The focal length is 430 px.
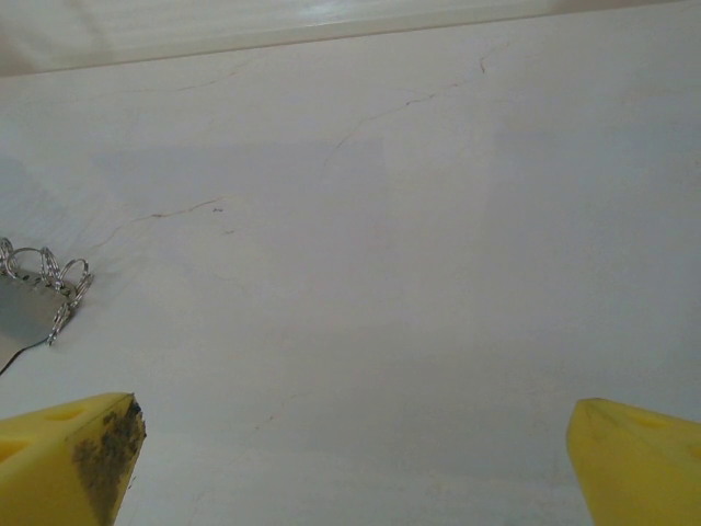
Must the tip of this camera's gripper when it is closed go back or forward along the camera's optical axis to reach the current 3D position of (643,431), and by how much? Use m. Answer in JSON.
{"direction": "back", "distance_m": 0.019}

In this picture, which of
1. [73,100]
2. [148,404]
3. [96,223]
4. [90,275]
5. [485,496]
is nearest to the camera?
[485,496]

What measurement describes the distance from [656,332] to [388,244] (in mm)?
123

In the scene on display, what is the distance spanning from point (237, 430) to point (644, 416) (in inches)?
5.72

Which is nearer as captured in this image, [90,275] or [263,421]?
[263,421]

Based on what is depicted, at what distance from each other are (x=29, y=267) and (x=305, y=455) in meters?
0.22

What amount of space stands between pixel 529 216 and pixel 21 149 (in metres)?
0.41

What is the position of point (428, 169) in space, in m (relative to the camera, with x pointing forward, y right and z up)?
(0.259, 0.048, 0.056)

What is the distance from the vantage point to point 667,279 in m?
0.19

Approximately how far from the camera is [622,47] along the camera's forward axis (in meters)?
0.30

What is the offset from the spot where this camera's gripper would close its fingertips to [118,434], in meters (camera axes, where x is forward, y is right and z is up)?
(-0.007, -0.048, -0.001)

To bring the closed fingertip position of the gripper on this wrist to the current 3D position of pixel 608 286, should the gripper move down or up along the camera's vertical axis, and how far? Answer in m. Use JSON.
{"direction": "up", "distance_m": 0.023}

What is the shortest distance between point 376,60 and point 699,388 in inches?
12.18

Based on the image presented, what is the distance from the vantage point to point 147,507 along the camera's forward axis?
163mm

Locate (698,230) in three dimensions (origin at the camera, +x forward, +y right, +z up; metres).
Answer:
(0.199, 0.163, 0.015)

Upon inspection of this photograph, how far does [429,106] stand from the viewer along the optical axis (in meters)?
0.30

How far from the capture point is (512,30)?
34.8cm

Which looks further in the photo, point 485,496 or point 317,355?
point 317,355

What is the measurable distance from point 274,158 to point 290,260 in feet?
0.31

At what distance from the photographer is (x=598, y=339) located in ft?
0.57

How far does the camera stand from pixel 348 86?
1.105ft

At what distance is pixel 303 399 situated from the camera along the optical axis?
18.0 cm

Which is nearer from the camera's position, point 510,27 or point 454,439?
point 454,439

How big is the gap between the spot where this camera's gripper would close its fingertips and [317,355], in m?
0.10

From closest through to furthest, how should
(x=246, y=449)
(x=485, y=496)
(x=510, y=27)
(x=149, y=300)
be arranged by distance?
(x=485, y=496)
(x=246, y=449)
(x=149, y=300)
(x=510, y=27)

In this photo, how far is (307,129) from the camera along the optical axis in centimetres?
30.8

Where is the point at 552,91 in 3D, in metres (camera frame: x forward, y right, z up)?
(0.287, 0.137, 0.115)
